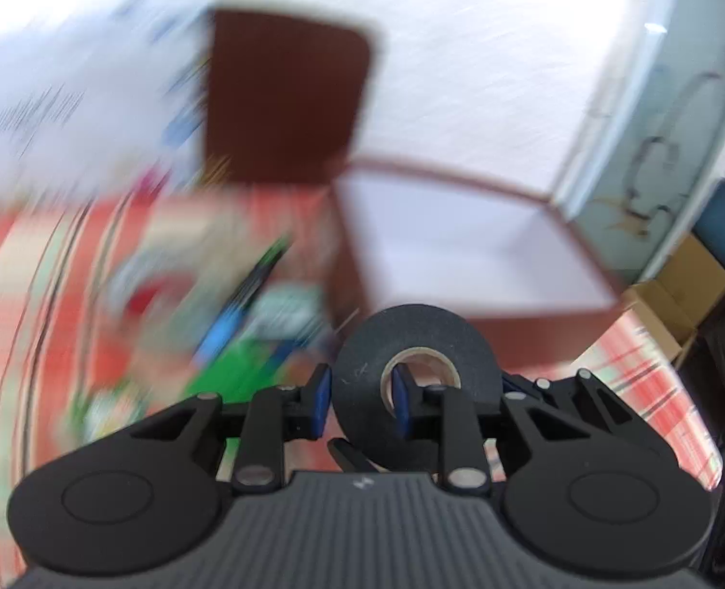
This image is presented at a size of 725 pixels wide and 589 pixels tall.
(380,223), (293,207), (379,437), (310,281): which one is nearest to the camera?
(379,437)

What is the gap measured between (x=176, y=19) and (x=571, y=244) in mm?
522

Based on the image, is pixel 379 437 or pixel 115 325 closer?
pixel 379 437

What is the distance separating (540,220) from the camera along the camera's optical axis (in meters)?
0.419

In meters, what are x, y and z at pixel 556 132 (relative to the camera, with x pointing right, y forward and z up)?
(0.384, 0.582, 0.317)

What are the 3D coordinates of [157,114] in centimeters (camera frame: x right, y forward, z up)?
(-23.9, 33.1, 20.9)

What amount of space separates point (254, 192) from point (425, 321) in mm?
373

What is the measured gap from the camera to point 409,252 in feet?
1.387

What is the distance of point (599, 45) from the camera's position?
0.454m

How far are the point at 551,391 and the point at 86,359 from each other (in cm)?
31.3

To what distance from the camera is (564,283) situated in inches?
15.06

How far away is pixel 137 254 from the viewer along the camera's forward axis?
1.020 feet

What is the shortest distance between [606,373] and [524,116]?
0.449 meters

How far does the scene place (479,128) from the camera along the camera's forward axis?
1.738ft

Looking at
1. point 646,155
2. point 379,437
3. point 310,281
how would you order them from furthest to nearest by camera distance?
point 646,155 → point 310,281 → point 379,437

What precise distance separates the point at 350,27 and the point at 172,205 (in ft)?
0.997

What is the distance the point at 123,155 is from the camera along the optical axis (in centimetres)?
34.5

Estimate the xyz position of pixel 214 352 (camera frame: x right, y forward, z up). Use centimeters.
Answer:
(-11.4, 26.0, -4.5)

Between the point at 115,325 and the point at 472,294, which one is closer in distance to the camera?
the point at 115,325

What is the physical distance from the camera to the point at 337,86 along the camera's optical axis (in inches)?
15.48

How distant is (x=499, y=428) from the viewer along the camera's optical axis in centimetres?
8.8

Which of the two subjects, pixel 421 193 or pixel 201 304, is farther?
pixel 421 193

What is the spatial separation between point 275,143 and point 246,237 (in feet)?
0.450
